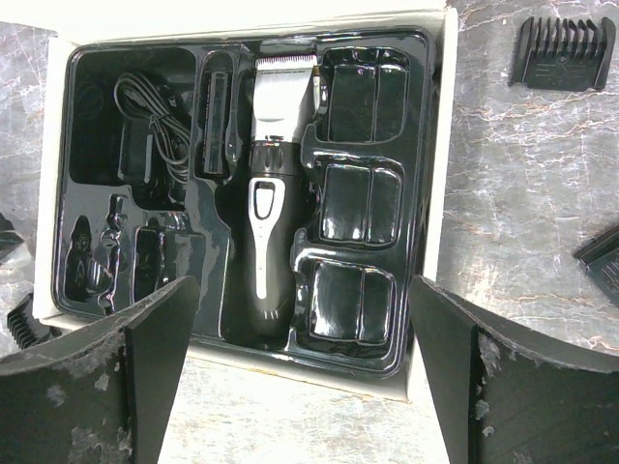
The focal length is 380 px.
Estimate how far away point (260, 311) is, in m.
0.244
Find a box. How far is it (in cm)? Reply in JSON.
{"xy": [267, 18], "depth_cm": 22.0}
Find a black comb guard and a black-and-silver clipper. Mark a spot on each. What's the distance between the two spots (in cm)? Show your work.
Black comb guard: at (559, 55), depth ≈ 22.0 cm
Black-and-silver clipper: at (286, 92), depth ≈ 23.5 cm
Difference in the image plane ≈ 16.2 cm
Depth difference = 23.5 - 22.0 = 1.5 cm
Distance = √(difference in the image plane² + depth difference²) = √(16.2² + 1.5²) = 16.3 cm
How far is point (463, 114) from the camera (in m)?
0.245
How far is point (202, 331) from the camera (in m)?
0.242
